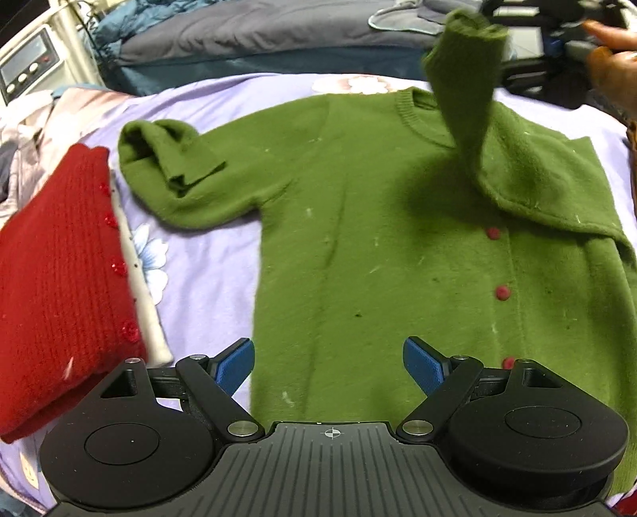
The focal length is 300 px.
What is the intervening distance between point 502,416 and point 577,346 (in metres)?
0.265

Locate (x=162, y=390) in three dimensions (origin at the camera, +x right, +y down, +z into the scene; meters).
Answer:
(-0.057, 0.041, 0.085)

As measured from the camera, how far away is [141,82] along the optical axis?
830mm

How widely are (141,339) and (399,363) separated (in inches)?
7.96

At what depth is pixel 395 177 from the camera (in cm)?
30.2

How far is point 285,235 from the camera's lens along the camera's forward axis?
0.264 metres

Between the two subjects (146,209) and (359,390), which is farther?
(146,209)

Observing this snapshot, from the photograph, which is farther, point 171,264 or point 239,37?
point 239,37

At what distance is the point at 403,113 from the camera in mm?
343

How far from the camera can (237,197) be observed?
28.0cm

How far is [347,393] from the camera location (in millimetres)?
211

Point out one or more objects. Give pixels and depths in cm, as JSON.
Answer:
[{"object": "lilac floral bedsheet", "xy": [207, 278], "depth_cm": 25.9}]

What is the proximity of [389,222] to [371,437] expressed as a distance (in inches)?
9.50

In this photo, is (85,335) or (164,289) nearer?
(85,335)

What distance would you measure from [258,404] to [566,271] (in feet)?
1.093

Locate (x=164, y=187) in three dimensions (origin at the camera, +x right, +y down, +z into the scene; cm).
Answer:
(-16.5, -8.6, 26.0)

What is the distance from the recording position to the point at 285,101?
0.379 metres

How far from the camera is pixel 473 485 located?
43 millimetres
